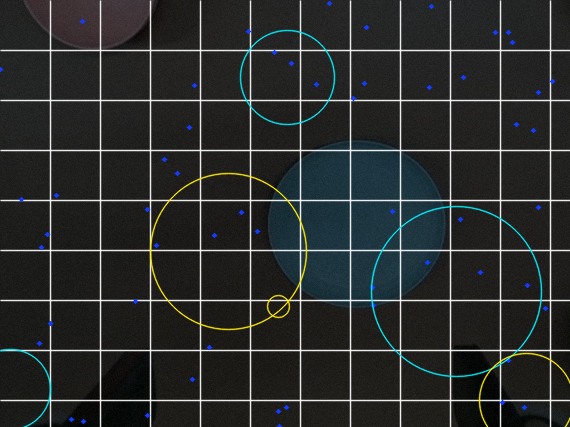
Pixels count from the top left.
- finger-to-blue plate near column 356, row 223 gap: 0.433 m.
